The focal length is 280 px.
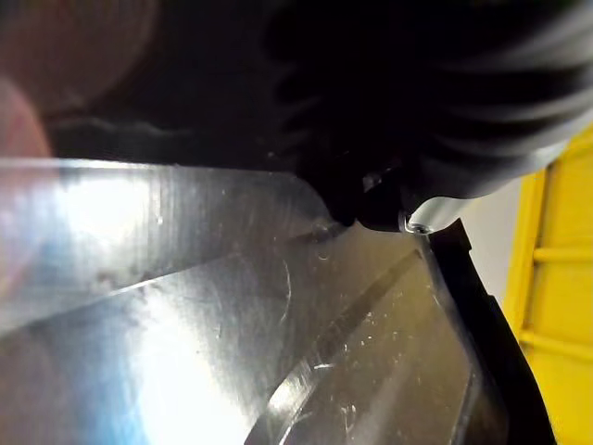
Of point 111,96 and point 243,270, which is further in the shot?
point 243,270

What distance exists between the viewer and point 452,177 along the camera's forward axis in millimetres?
84

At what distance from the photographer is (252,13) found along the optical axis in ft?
0.21

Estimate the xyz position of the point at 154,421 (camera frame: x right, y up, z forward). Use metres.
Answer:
(-0.051, -0.065, 0.096)

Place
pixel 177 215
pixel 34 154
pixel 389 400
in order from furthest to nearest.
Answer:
pixel 389 400, pixel 177 215, pixel 34 154

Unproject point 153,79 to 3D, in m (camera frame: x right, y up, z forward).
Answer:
(-0.038, 0.038, 0.070)

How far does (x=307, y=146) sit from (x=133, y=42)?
8.1 cm

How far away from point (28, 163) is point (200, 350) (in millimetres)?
74

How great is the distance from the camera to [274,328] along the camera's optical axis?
0.365 ft

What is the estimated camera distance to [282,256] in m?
0.10

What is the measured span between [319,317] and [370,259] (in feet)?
0.10

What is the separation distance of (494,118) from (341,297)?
0.254 ft

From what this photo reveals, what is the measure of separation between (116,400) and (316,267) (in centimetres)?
6.5

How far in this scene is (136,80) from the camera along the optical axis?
0.237 ft

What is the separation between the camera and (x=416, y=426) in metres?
0.13

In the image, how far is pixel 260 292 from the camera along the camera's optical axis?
0.348 feet

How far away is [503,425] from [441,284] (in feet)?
0.29

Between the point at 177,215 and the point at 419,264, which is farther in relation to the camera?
the point at 419,264

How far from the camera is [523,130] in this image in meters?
0.08

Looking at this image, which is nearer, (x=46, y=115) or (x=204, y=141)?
(x=46, y=115)

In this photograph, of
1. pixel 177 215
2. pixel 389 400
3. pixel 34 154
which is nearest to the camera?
pixel 34 154

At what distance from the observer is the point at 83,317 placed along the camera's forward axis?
65 millimetres

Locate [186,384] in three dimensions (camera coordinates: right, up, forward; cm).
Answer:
(-4.2, -5.5, 10.0)
